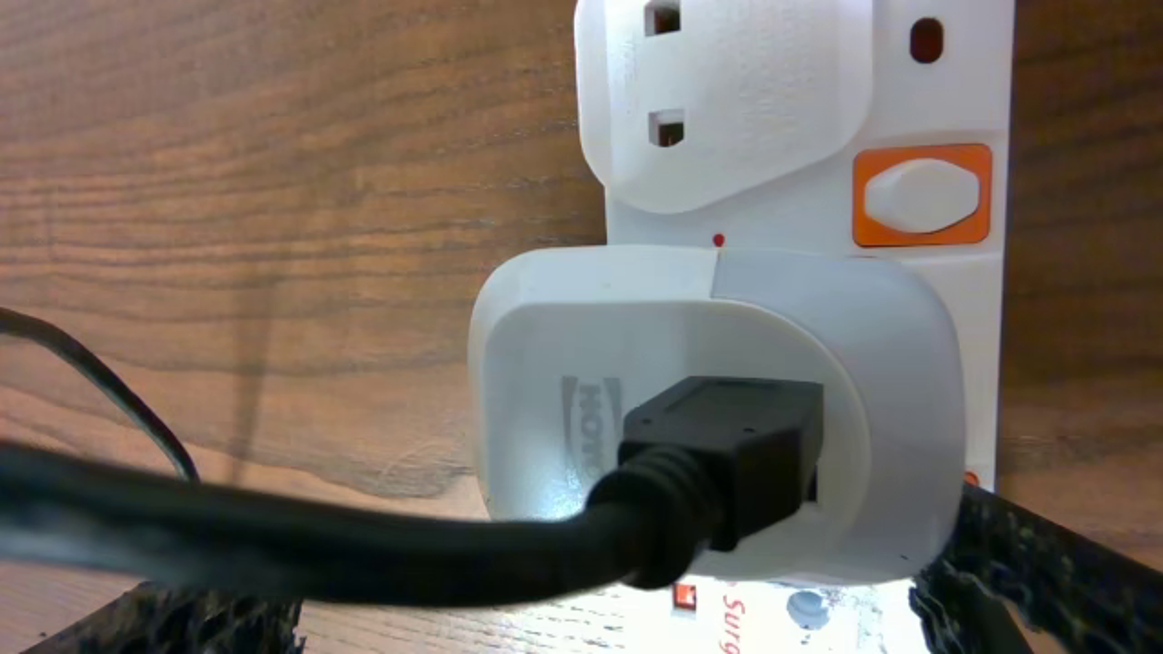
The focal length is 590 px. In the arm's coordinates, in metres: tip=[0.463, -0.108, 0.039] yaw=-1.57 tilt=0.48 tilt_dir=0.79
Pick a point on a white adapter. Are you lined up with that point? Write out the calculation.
White adapter: at (796, 118)
Going straight down, the gripper lands at: (649, 451)
Offset right in the picture ≈ 0.031 m
Offset up in the picture ≈ 0.067 m
Picture right, in the arm's axes = (cos(yaw), sin(yaw)) = (cos(-1.57), sin(-1.57)) = (0.001, -1.000)
Picture up, in the arm's axes = (-sin(yaw), cos(yaw)) = (1.000, 0.001)
Move = offset right * picture right + offset up * picture up = 0.031 * (0.001, -1.000) + 0.067 * (1.000, 0.001) = (0.067, -0.031) m
Goal = tip + move = (0.463, -0.108) + (0.067, -0.031) = (0.530, -0.139) m
Distance to move = sqrt(0.067^2 + (-0.031)^2) = 0.074 m
Lined up (within 0.02 m)? 0.074 >= 0.02, so no
